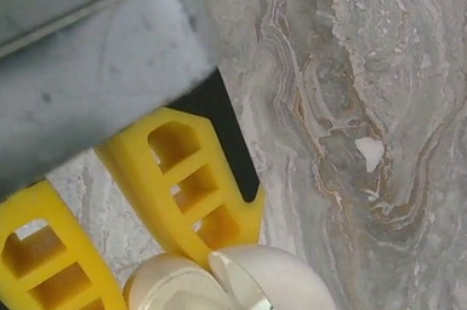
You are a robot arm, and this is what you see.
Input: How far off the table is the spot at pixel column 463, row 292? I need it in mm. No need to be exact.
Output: Approximately 0 millimetres.
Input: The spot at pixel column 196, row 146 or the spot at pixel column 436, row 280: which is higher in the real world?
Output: The spot at pixel column 196, row 146.
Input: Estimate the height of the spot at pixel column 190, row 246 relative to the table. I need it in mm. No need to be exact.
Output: Approximately 152 millimetres.
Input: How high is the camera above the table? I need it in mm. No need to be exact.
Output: Approximately 265 millimetres.
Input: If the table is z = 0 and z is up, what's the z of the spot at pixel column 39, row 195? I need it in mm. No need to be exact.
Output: Approximately 170 millimetres.
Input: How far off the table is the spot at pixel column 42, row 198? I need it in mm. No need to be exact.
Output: Approximately 169 millimetres.
